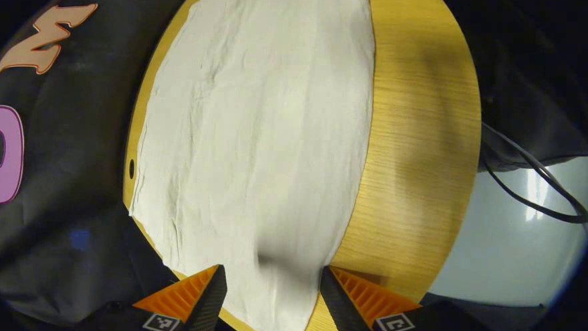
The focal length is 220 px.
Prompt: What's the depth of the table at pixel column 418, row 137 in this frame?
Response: 109 mm

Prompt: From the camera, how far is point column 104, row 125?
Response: 383 mm

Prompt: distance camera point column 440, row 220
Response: 99 mm

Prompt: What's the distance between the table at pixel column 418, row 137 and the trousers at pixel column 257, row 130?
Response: 123 mm

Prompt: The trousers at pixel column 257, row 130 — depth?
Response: 176 mm

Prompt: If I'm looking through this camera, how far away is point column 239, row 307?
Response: 183 mm

